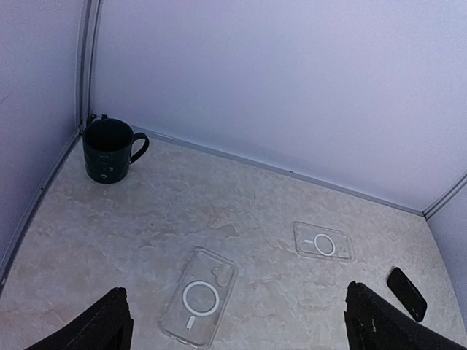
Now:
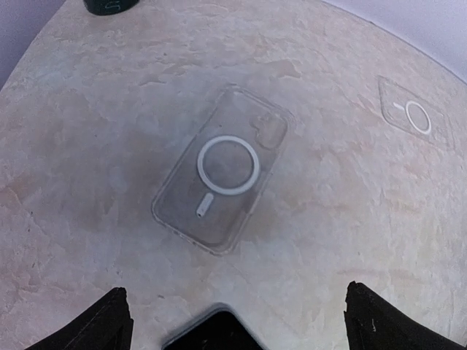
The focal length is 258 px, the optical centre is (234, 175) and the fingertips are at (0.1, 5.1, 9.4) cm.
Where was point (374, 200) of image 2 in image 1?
[293, 308]
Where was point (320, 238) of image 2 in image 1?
[261, 334]
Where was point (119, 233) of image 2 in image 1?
[141, 342]
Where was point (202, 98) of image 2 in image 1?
[180, 257]
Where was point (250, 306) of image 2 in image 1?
out of view
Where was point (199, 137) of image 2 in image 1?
[182, 283]
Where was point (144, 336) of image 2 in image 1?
out of view
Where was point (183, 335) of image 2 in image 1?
out of view
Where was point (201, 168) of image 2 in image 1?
[185, 301]
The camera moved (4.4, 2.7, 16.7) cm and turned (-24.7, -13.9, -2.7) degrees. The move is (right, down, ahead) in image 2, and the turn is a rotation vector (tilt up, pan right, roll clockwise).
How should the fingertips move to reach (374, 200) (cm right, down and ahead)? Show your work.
Match in image 1: (293, 308)
Lens distortion: too large to triangulate
Estimated depth ≈ 24.6 cm
Right of the camera ≈ 14.9 cm
Down from the camera ≈ 2.7 cm
From the fingertips = (right, down, depth) - fingertips = (14.9, 2.7, 24.6) - (0.1, 5.1, 9.4) = (14.8, -2.4, 15.2) cm
Is that point where the fingertips would close? no
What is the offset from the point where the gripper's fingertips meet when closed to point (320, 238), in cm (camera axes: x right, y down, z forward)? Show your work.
Match in image 1: (261, 334)
Lens distortion: too large to triangulate
Estimated depth ≈ 22.3 cm
Right of the camera ≈ 7.9 cm
Down from the camera ≈ 5.7 cm
From the fingertips = (right, down, depth) - fingertips = (7.9, 5.7, 22.3) - (0.1, 5.1, 9.4) = (7.8, 0.6, 12.9) cm
Is that point where the fingertips would close? no
